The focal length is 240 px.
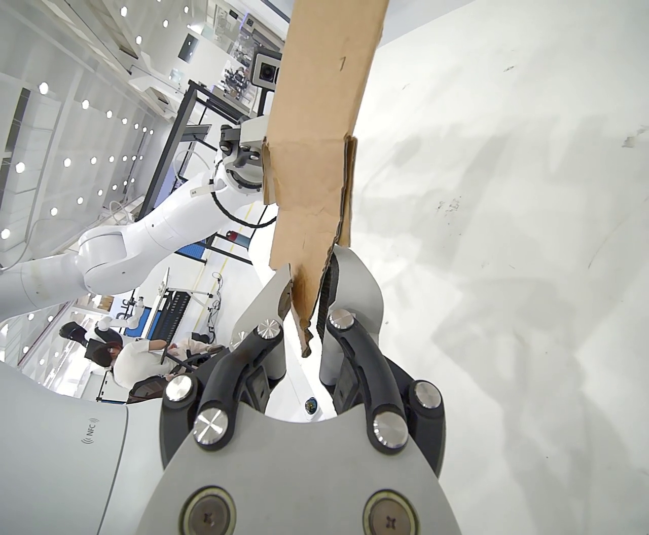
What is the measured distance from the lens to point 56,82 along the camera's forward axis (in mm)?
3006

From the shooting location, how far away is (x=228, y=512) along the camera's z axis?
0.161 ft

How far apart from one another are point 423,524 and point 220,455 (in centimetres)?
4.8

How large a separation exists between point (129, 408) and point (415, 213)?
0.489 m

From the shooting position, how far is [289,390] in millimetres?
1294

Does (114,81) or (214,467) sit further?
(114,81)

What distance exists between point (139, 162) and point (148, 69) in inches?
66.61

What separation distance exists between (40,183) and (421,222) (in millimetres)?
5215

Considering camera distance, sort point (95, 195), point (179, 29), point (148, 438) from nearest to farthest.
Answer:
point (148, 438) < point (179, 29) < point (95, 195)

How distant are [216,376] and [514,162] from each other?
0.283m

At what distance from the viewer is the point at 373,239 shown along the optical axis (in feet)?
1.110

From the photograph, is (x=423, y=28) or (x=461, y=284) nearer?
(x=461, y=284)

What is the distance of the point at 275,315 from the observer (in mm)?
98

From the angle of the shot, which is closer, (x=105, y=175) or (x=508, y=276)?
(x=508, y=276)

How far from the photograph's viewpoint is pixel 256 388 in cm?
8.0

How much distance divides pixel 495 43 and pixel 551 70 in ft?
0.341

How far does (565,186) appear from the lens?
171 mm

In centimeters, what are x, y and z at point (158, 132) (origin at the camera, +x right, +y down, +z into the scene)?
(-307.8, -266.9, 490.7)

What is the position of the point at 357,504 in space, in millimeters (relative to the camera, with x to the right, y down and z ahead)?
(10, 51, 50)

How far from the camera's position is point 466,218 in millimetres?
234

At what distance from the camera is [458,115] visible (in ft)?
0.923

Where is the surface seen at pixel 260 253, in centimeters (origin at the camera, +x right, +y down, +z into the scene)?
(-13.7, -2.5, 66.7)

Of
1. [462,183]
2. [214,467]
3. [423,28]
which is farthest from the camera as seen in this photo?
[423,28]
